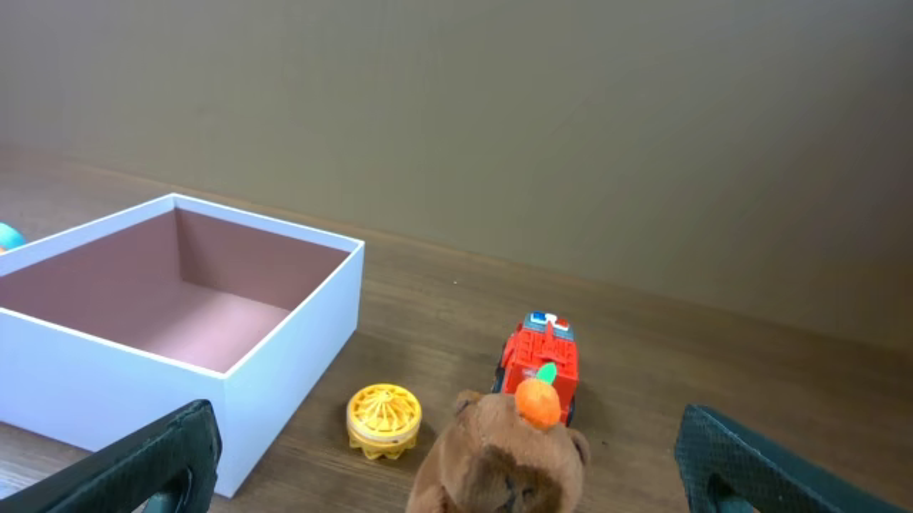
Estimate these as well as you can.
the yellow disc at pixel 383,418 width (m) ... 0.048
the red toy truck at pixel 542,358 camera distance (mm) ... 330
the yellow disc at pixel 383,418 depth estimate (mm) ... 312
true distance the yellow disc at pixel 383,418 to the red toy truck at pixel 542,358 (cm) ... 11.9
